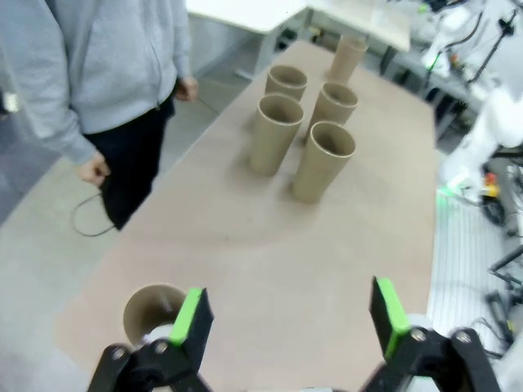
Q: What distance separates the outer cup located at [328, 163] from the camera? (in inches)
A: 19.3
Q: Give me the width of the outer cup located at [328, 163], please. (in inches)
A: 2.8
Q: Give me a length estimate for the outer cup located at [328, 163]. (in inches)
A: 6.6
